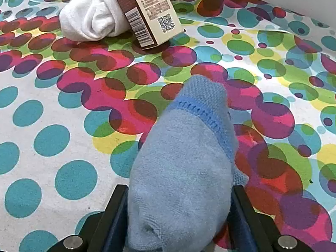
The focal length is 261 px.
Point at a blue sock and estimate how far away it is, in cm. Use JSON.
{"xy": [184, 174], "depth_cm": 7.9}
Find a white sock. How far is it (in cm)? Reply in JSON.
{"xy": [91, 13], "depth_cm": 18.9}
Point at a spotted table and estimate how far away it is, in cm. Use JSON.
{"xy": [10, 144], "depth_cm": 14.2}
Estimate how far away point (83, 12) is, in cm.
18.8
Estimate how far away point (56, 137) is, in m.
0.148
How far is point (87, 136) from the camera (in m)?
0.149
